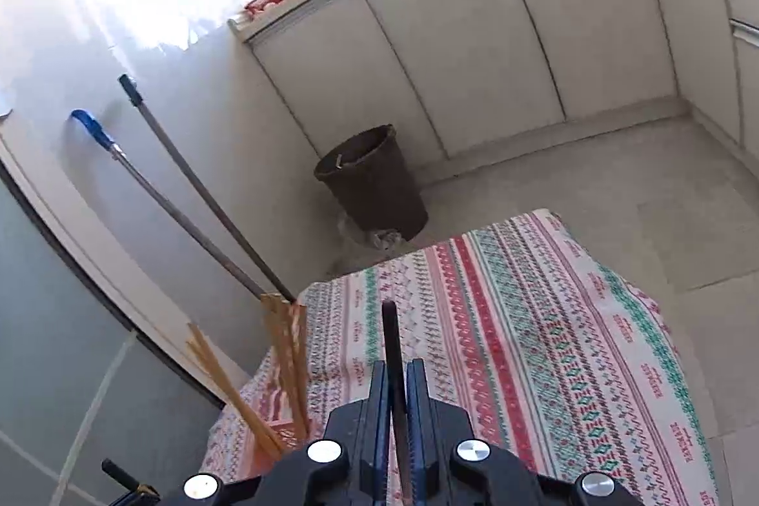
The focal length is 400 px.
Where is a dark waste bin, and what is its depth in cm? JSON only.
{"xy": [367, 175], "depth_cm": 100.7}
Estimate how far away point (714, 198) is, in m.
0.708
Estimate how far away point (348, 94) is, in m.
1.128
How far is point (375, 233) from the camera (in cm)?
110.5
